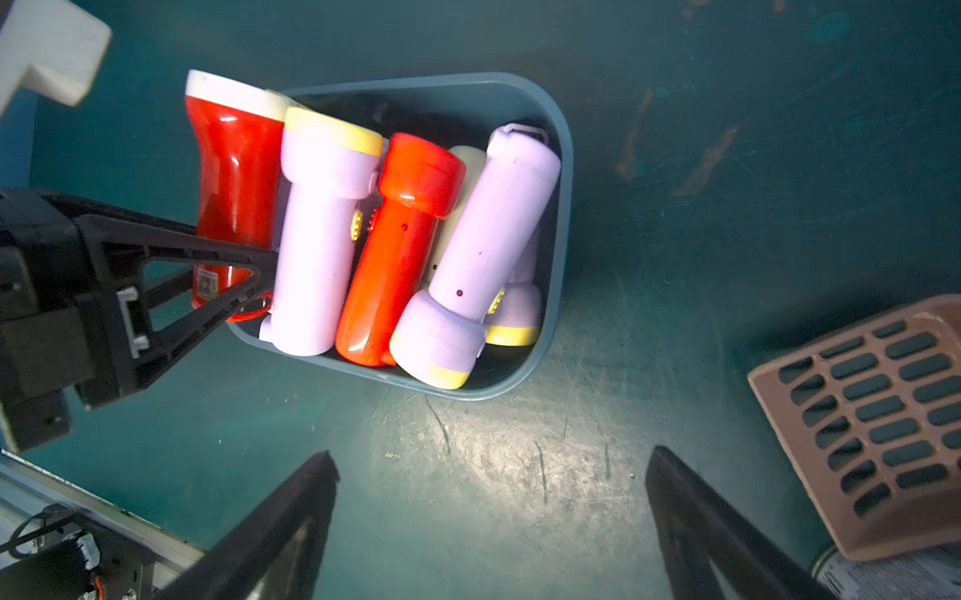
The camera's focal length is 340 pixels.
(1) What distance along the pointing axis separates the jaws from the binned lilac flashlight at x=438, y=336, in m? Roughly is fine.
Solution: about 0.08 m
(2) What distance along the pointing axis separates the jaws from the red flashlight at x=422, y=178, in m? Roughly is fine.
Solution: about 0.12 m
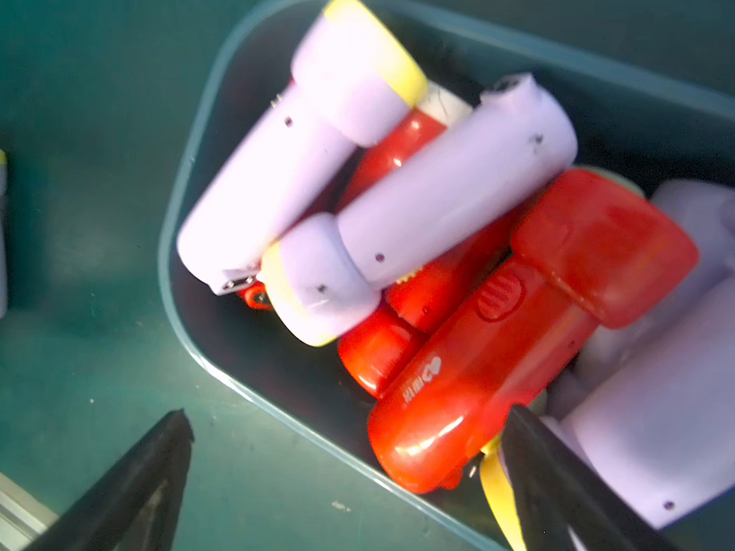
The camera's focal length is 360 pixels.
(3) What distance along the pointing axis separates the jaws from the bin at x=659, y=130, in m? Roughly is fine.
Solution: about 0.07 m
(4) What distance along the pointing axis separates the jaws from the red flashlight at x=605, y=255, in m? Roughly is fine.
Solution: about 0.04 m
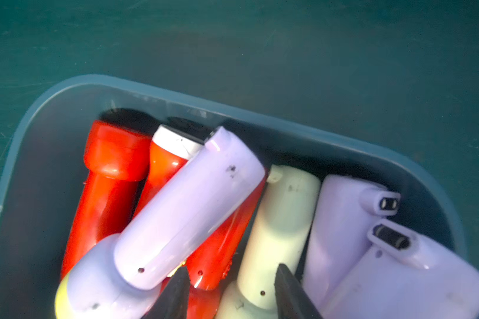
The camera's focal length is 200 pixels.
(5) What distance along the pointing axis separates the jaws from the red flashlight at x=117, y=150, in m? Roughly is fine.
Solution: about 0.06 m
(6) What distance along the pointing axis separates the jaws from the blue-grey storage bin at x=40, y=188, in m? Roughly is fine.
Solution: about 0.05 m
